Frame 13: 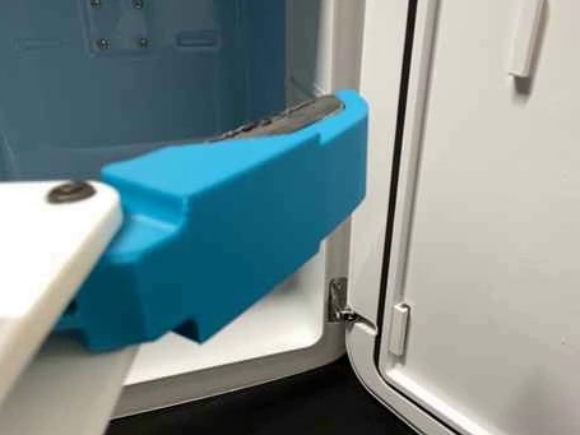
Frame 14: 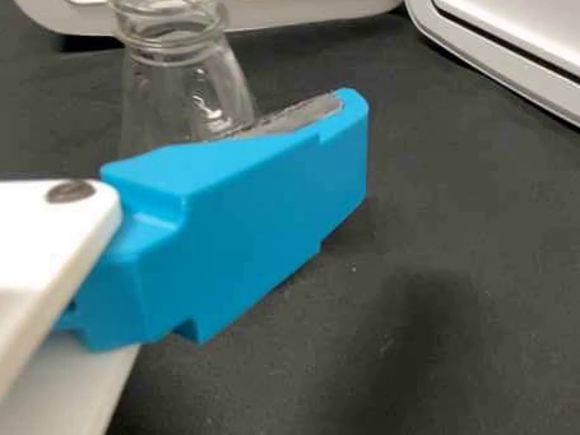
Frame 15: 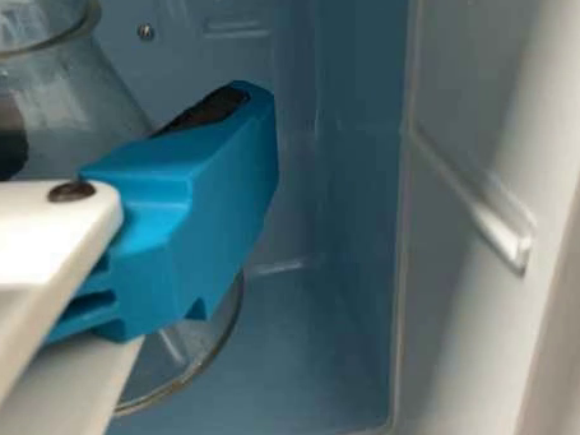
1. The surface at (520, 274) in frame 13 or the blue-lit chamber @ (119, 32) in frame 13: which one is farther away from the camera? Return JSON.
{"estimate": "blue-lit chamber @ (119, 32) in frame 13"}
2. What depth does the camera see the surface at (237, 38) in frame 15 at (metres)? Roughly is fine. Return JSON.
{"estimate_m": 0.27}
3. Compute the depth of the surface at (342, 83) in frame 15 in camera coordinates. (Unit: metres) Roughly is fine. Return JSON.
{"estimate_m": 0.24}
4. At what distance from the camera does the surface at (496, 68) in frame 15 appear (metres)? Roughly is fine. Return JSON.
{"estimate_m": 0.12}
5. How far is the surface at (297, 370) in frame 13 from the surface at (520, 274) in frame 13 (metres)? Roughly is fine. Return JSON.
{"estimate_m": 0.18}
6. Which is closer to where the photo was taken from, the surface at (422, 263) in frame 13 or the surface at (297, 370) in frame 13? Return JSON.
{"estimate": "surface at (422, 263) in frame 13"}
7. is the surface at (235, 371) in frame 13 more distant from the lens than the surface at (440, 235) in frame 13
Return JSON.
{"estimate": true}
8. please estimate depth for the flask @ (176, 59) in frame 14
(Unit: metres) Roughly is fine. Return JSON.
{"estimate_m": 0.23}
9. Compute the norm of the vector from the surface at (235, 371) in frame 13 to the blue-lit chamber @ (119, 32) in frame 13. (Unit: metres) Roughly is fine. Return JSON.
{"estimate_m": 0.27}
